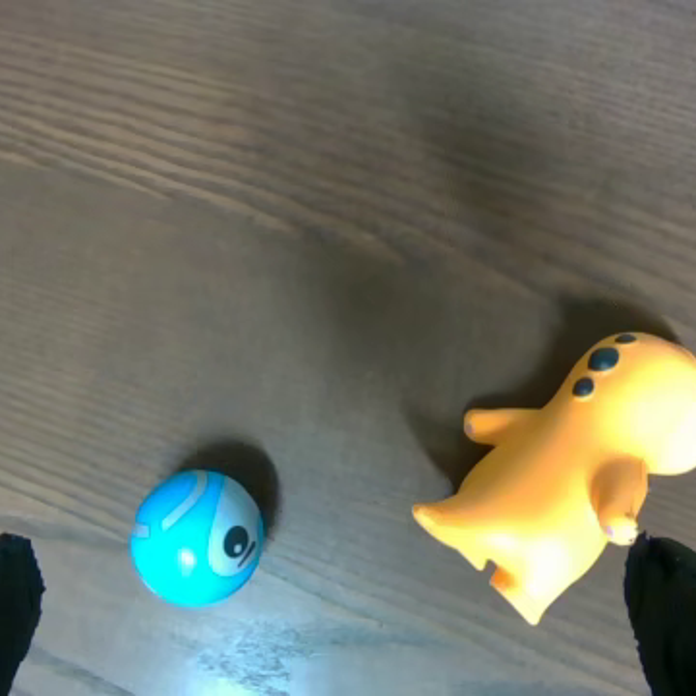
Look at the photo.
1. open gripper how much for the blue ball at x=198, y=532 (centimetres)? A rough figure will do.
It's about 6 cm across.
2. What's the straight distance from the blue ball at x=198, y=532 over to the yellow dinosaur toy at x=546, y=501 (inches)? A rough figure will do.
Looks like 6 in.
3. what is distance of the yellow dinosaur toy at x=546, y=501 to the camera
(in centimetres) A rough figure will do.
Looks like 26 cm.
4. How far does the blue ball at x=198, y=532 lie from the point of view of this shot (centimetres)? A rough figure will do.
That's 26 cm.
